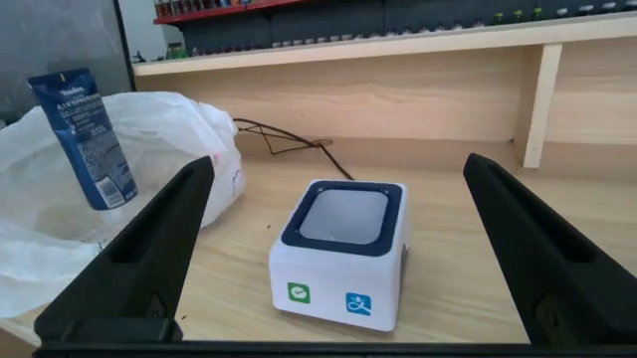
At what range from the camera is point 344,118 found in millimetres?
604

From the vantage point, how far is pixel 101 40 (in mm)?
601

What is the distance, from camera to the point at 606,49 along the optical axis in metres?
0.40

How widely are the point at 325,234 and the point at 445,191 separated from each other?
0.22m

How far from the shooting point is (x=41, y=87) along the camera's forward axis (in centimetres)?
33.7

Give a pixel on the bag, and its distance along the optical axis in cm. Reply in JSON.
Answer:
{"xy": [41, 229], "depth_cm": 40.7}

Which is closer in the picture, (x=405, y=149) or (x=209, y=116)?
(x=209, y=116)

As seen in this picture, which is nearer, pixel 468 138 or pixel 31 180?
pixel 31 180

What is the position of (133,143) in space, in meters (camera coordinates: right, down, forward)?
(-0.262, -0.050, 0.463)

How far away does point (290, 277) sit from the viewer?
0.24m

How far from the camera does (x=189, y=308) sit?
0.28 metres

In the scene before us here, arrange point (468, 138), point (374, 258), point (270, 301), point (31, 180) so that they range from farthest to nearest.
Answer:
point (468, 138) → point (31, 180) → point (270, 301) → point (374, 258)

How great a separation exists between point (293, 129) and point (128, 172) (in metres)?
0.32

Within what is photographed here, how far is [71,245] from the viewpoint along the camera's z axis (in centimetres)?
36.5

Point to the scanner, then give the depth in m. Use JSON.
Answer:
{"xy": [342, 253], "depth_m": 0.233}

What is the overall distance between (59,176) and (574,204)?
640 millimetres

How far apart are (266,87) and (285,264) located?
46.7 cm

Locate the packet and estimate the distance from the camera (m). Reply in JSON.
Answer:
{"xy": [86, 134], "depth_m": 0.374}

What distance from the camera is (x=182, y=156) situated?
0.48 metres

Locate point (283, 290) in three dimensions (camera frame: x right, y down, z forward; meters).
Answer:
(-0.027, 0.086, 0.251)
